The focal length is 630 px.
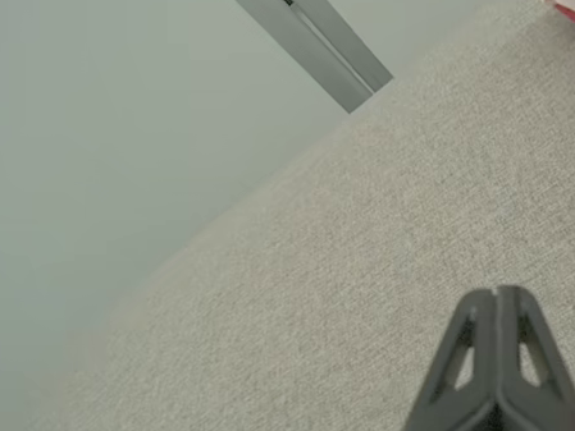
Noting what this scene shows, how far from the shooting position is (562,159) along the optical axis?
233mm

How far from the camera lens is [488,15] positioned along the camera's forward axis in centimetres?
38.9

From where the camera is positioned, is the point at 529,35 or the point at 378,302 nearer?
the point at 378,302

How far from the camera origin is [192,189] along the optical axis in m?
0.885

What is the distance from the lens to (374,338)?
0.250m

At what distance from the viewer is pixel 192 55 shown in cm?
78.7

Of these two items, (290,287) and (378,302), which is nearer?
(378,302)

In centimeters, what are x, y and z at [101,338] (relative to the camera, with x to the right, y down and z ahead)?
(-13.3, 9.3, 52.0)

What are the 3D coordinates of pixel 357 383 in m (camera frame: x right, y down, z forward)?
(0.026, 0.064, 0.242)

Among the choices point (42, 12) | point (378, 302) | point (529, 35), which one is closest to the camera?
point (378, 302)

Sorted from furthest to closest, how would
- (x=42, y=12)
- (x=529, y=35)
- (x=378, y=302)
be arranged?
(x=42, y=12) > (x=529, y=35) > (x=378, y=302)

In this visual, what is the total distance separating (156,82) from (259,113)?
116mm

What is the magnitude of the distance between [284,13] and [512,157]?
0.546m

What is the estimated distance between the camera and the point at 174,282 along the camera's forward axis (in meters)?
0.477

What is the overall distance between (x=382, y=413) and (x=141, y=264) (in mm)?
759

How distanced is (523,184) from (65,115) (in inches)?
27.37

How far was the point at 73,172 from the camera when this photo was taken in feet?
2.883

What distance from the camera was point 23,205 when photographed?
0.908 m

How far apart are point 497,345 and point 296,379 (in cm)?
19.8

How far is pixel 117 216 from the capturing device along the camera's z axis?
913 millimetres

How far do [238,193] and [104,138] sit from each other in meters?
0.165

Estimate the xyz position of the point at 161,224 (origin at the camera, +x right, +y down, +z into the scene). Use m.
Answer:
(-0.159, 0.014, 0.916)
